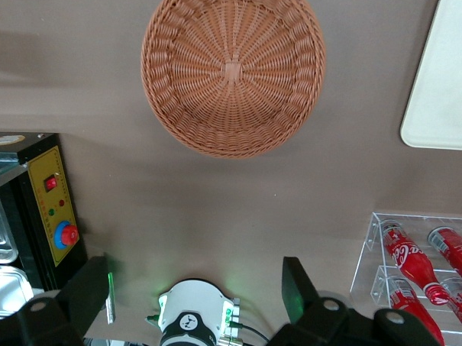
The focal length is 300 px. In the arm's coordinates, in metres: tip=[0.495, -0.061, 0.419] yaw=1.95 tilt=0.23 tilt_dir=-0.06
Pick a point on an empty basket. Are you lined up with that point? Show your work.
Empty basket: at (233, 65)
Spot straight below the gripper: (233, 113)
Gap right in the image: about -0.002 m
Gap up in the image: about 0.084 m
Image right, in the arm's axes = (cos(yaw), sin(yaw)) = (cos(1.95), sin(1.95)) = (-0.370, 0.929)
Image up, in the arm's axes = (-sin(yaw), cos(yaw)) = (-0.929, -0.370)
Move = gap right * image right + gap up * image up = -0.002 * (-0.370, 0.929) + 0.084 * (-0.929, -0.370) = (-0.077, -0.033) m
Target = tip + move = (0.495, -0.061) + (-0.077, -0.033) = (0.418, -0.094) m
Length of the move = sqrt((-0.077)^2 + (-0.033)^2) = 0.084 m
Lined up (within 0.02 m)? 0.084 >= 0.02, so no
